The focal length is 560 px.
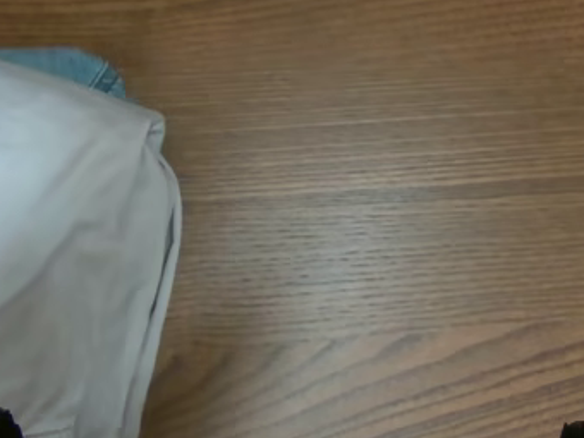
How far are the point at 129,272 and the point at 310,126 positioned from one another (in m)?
0.146

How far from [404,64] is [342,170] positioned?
0.082m

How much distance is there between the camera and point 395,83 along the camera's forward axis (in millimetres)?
361

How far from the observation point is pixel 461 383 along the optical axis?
34.5cm

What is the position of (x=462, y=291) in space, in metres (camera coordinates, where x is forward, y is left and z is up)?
(0.351, -0.108, -0.046)

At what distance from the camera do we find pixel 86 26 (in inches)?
13.46

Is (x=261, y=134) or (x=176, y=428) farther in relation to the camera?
(x=261, y=134)

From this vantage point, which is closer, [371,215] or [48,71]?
[48,71]

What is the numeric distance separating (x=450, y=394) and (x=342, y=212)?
5.21 inches

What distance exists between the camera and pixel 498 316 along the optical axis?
35.2 centimetres

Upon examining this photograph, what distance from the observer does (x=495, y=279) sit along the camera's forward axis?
355mm

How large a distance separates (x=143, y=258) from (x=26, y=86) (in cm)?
9.6

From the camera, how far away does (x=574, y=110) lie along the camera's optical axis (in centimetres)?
37.4

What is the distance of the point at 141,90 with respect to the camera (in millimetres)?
342

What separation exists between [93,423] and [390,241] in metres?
0.198

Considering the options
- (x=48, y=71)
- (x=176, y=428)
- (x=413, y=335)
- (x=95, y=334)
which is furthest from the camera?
(x=413, y=335)

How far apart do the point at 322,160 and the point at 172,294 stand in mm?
122

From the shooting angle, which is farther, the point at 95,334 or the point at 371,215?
the point at 371,215

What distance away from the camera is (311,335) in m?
0.337

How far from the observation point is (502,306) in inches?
13.91

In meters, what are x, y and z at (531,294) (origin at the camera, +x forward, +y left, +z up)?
(0.357, -0.155, -0.049)

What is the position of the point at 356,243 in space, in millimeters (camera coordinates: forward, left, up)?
(347, -40, -15)

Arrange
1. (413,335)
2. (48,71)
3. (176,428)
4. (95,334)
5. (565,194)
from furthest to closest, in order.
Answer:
1. (565,194)
2. (413,335)
3. (176,428)
4. (48,71)
5. (95,334)
